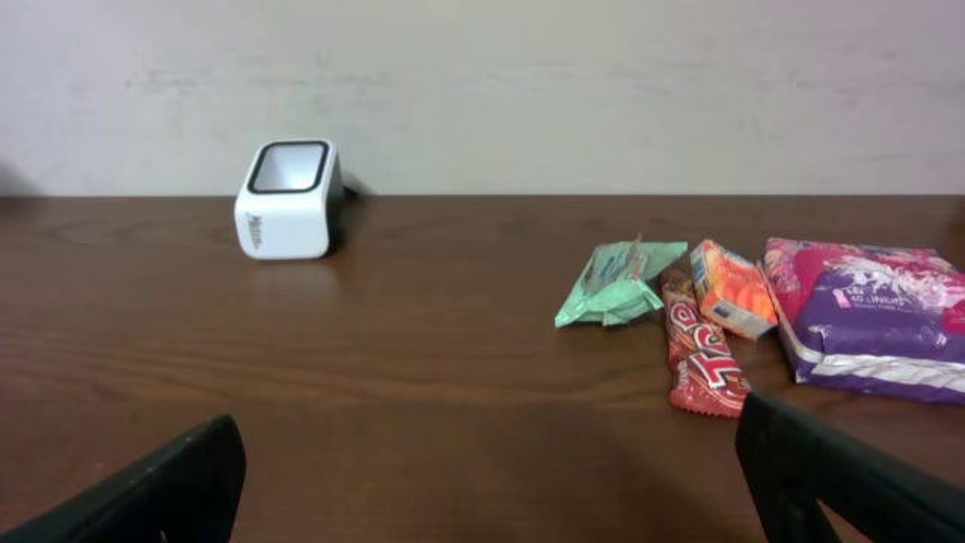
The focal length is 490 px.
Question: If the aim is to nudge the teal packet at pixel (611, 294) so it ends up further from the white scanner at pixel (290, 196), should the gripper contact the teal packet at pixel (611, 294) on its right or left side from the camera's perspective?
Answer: left

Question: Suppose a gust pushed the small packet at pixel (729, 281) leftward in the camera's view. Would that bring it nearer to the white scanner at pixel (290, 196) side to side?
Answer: yes

